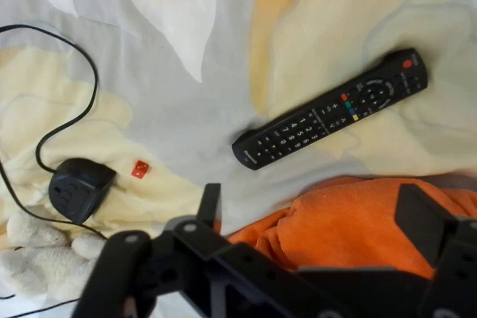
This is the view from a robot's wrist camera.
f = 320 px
Tell me if the black remote at <330, 110> would slide into a 60 mm opening without touching the sides.
(a) Yes
(b) No
a
Give an estimate of the distance between the red button at <407, 63> and the black remote at <330, 110>.
(a) 80 mm
(b) 52 mm
a
What is the distance between the camera and the red die at <140, 169>?
(a) 694 mm
(b) 1184 mm
(c) 2018 mm
(d) 407 mm
d
